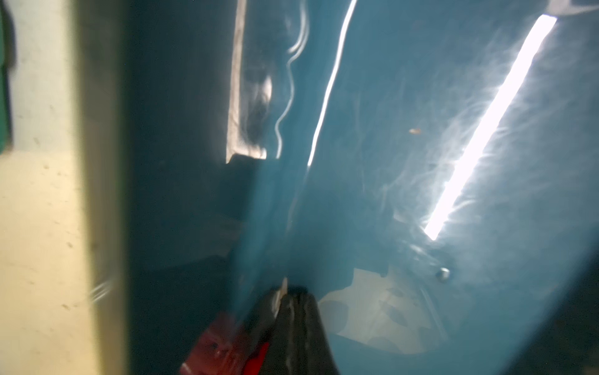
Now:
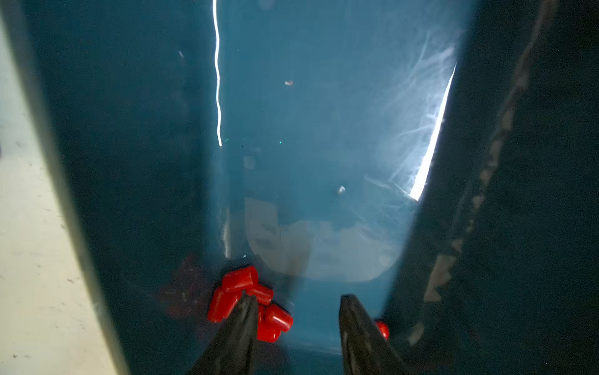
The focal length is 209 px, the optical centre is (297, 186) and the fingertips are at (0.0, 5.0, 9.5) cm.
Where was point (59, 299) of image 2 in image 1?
[48, 322]
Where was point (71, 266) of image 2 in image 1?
[72, 291]
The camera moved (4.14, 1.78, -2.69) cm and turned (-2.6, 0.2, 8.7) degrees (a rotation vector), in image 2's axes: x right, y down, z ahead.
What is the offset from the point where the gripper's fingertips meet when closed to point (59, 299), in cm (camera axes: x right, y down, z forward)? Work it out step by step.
Match in image 1: (48, 322)
Lens distortion: small
Corrected for the turn = (48, 322) rotated by (2.6, -0.2, -8.7) degrees = (76, 344)
Disparity in y = 344 - 299 = 45 px
Pixels from centre = 344 - 186 = 158 px
Depth = (focal length * move down - pixels from centre * move ahead) / disparity = (209 * 1.78 - 158 * (-2.69)) / 45 = (372.02 - (-425.02)) / 45 = 797.04 / 45 = 17.7 cm
Right of the camera: about -20.3 cm
Down from the camera: about 9.0 cm
Offset = (right, down, depth) - fingertips = (-20.3, 9.0, 17.7) - (0.0, 5.0, 9.5) = (-20.3, 4.0, 8.2) cm
Between the fingers? no
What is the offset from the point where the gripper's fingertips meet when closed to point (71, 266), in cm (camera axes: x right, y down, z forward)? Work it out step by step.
Match in image 1: (72, 291)
Lens distortion: small
Corrected for the turn = (72, 291) rotated by (2.6, -0.2, -8.7) degrees = (93, 312)
Disparity in y = 312 - 266 = 46 px
Pixels from centre = 312 - 186 = 126 px
Depth = (focal length * move down - pixels from centre * move ahead) / disparity = (209 * 1.78 - 126 * (-2.69)) / 46 = (372.02 - (-338.94)) / 46 = 710.96 / 46 = 15.5 cm
Right of the camera: about -16.8 cm
Down from the camera: about 5.6 cm
Offset = (right, down, depth) - fingertips = (-16.8, 5.6, 15.5) - (0.0, 5.0, 9.5) = (-16.8, 0.6, 6.0) cm
Between the fingers? no
